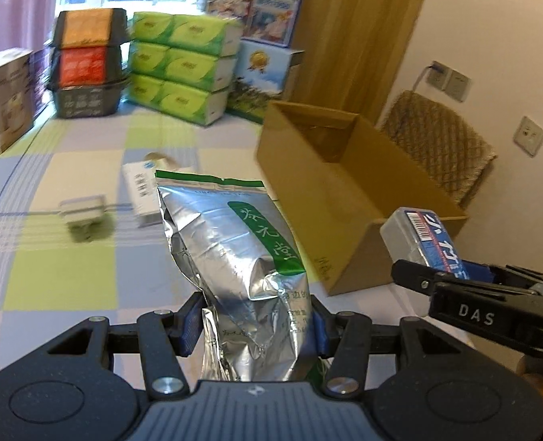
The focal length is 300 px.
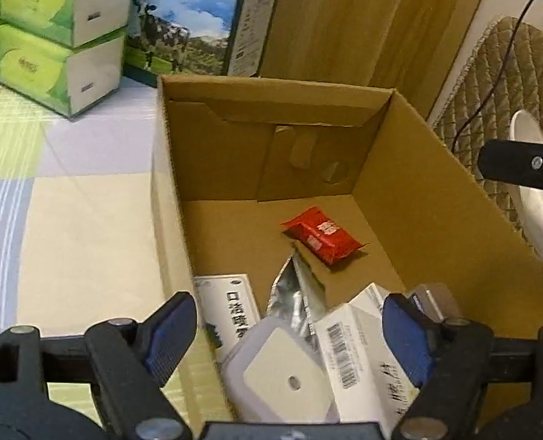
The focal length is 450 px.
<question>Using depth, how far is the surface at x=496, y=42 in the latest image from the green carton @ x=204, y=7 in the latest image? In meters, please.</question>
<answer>0.521 m</answer>
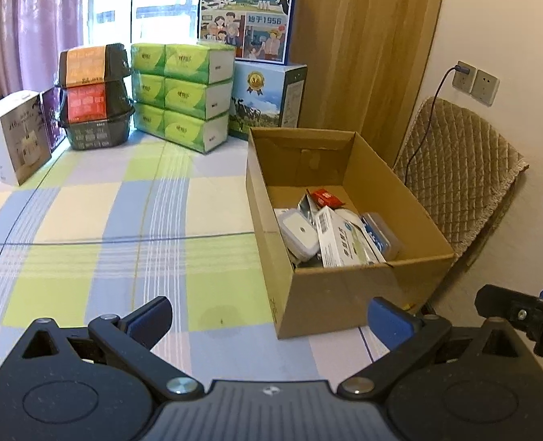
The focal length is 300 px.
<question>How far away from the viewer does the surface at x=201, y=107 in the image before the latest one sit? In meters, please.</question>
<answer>0.339 m</answer>
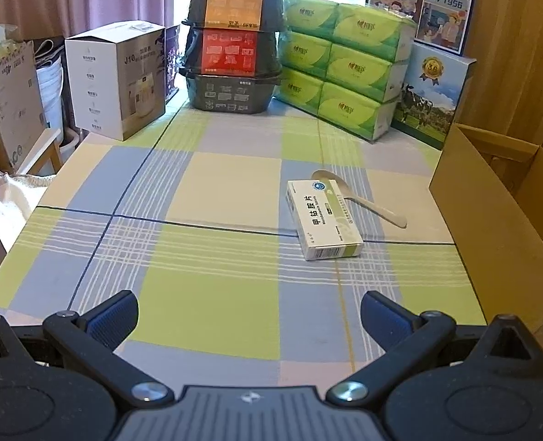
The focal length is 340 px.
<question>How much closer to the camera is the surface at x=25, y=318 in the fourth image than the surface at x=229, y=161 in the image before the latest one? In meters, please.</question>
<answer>0.386 m</answer>
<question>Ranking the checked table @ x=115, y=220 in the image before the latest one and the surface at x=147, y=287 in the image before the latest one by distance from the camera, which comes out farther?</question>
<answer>the checked table @ x=115, y=220 in the image before the latest one</answer>
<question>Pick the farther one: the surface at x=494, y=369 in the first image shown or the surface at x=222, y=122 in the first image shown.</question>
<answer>the surface at x=222, y=122 in the first image shown</answer>
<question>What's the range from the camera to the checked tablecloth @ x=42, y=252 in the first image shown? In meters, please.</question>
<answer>0.297 m</answer>
